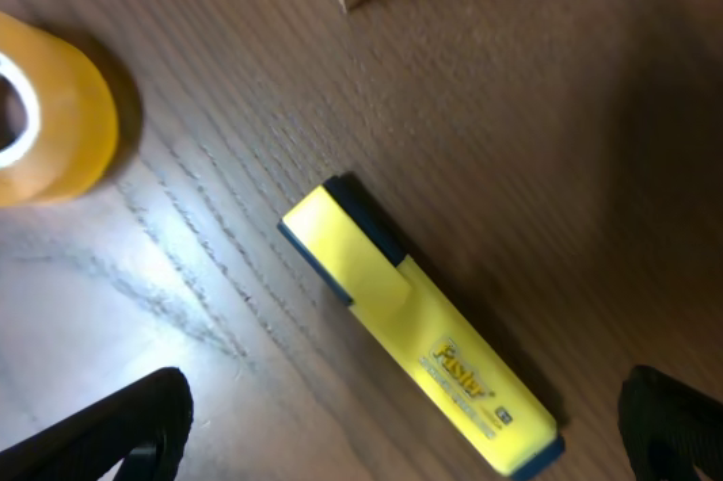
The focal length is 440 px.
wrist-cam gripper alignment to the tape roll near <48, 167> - left: 3.9 in, up: 1.5 in
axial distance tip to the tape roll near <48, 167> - 1.9 in
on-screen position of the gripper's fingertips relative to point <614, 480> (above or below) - above
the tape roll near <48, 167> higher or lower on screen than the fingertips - higher
